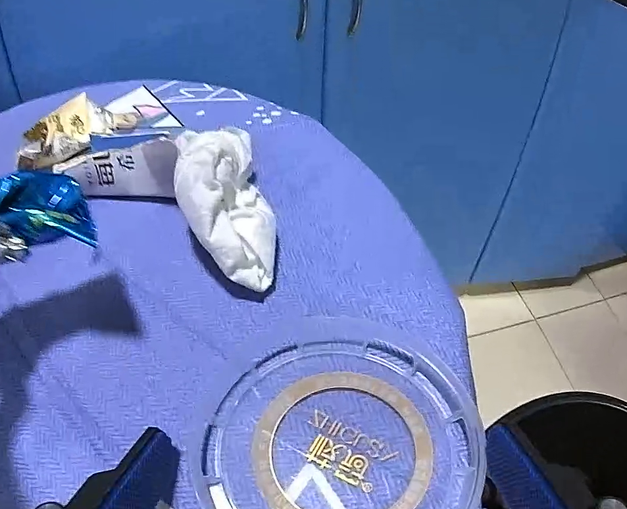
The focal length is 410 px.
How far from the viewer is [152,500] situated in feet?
0.286

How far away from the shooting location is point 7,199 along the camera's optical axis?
4.03 inches

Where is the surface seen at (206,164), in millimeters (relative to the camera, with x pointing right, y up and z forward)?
(-42, 36, 153)

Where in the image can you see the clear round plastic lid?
(340, 463)

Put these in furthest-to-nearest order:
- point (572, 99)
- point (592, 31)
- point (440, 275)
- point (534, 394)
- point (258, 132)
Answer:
point (534, 394) > point (572, 99) > point (592, 31) > point (258, 132) > point (440, 275)

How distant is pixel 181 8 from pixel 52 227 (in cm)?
36.0

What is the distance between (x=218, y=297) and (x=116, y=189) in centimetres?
9.3

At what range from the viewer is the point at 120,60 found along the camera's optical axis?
0.376 m

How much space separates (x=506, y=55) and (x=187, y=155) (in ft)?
1.690

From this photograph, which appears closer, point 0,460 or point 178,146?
point 0,460

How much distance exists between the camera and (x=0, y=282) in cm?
15.6

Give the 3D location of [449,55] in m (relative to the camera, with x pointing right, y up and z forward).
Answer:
(0.175, 0.272, 0.471)

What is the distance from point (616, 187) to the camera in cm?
73.2

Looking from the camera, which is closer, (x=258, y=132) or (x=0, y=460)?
(x=0, y=460)

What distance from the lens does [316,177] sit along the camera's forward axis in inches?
8.25

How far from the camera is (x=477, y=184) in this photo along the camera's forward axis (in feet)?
2.163

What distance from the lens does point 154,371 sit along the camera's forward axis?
0.129 meters

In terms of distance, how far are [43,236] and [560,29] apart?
656mm
